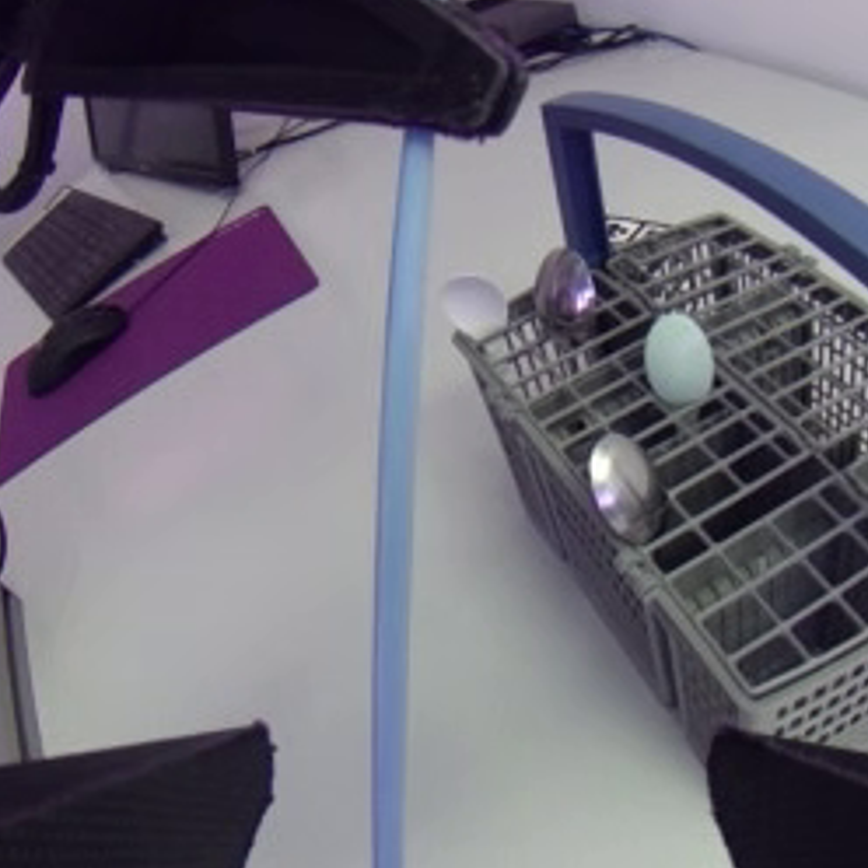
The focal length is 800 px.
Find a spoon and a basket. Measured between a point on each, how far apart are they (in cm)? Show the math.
Spoon: pixel (621, 477), depth ~ 23.5 cm
Basket: pixel (799, 617), depth ~ 21.4 cm
Gap in the image plane ~ 6.3 cm
Depth gap = 23.5 - 21.4 = 2.1 cm
Distance = sqrt(gap in the image plane**2 + depth gap**2) = sqrt(6.3**2 + 2.1**2) = 6.6 cm
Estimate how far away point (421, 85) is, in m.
0.09
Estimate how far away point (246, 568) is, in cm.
45.9
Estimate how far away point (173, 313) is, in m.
0.70
